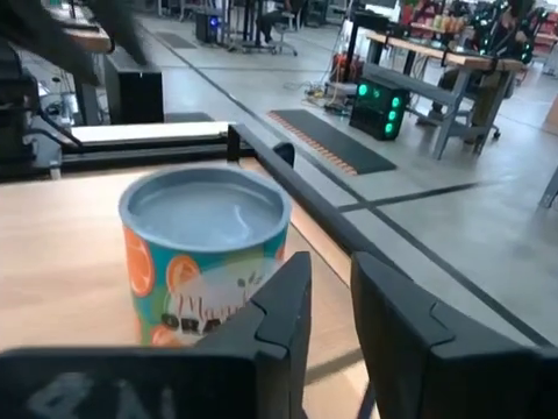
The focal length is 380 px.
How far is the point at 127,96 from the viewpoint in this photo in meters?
2.255

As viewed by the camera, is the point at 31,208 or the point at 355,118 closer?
the point at 31,208

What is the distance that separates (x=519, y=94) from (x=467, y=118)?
2.534 metres

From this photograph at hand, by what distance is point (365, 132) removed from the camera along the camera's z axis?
3.764 metres

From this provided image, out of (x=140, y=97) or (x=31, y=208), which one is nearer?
(x=31, y=208)

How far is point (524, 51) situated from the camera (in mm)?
3266

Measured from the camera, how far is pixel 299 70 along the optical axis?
5438mm

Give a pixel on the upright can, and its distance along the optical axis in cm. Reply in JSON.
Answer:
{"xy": [202, 251], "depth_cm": 12.3}

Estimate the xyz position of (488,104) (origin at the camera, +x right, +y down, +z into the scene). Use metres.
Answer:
(2.018, -1.011, 3.534)

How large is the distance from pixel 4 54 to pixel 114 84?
78.32 inches

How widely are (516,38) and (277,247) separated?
12.986 feet

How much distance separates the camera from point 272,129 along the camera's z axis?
11.360 feet

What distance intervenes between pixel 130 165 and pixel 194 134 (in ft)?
0.497

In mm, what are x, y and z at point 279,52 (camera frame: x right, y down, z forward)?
(18, -2524, 6134)

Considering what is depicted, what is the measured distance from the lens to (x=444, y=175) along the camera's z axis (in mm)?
3065

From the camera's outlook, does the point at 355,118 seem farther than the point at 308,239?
Yes

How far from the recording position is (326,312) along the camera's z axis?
18.5 cm

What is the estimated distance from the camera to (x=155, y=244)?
12.4 centimetres
